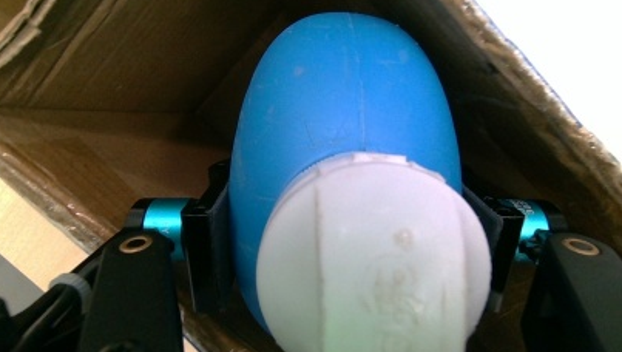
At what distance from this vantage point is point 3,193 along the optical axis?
254 millimetres

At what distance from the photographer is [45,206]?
8.2 cm

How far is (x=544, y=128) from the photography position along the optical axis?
7.4cm

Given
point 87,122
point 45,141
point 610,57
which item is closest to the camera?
point 45,141

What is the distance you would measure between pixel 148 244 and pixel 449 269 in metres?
0.058

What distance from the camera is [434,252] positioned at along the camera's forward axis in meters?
0.054

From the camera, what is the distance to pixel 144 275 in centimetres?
6.1

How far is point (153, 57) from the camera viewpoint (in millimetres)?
137

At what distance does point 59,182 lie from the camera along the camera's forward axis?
88 mm

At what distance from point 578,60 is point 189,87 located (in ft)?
0.818

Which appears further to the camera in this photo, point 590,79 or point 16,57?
point 590,79

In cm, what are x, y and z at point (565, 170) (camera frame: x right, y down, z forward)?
(6.1, -0.1, 8.1)

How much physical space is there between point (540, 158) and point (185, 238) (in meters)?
0.090

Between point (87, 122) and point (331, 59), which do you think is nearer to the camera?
point (331, 59)

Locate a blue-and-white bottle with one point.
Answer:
[351,181]

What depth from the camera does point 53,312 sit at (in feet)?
0.202

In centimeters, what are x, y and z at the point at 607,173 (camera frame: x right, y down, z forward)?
(6.3, -0.1, 7.2)
